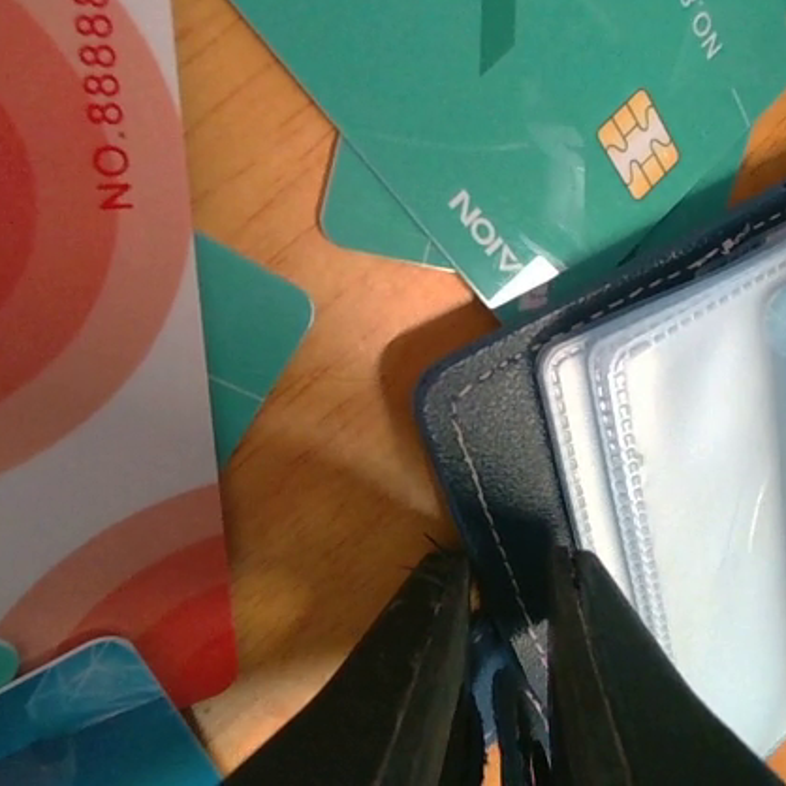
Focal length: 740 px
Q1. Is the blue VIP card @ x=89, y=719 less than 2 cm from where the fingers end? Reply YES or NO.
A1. NO.

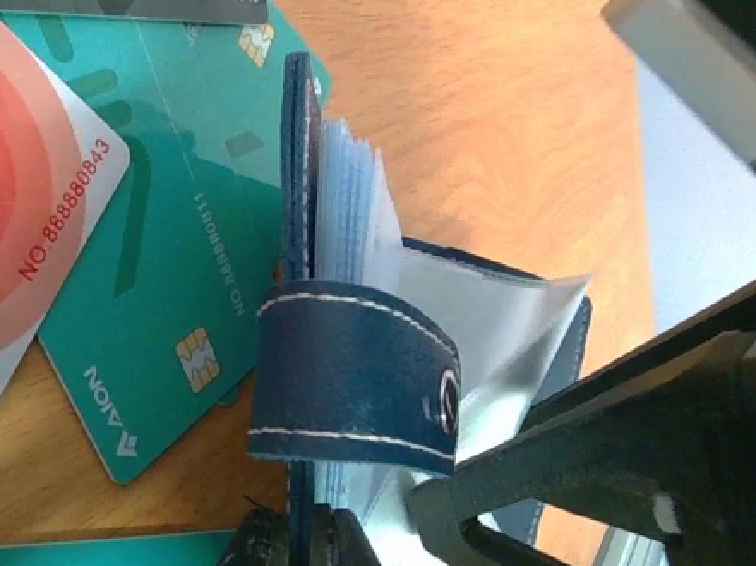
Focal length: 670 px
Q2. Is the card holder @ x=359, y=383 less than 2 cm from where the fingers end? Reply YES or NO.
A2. NO.

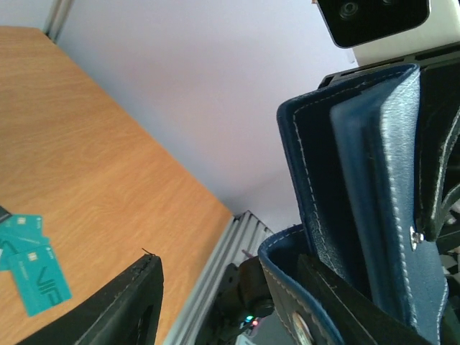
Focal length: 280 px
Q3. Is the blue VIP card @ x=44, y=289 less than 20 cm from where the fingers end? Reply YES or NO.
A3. NO.

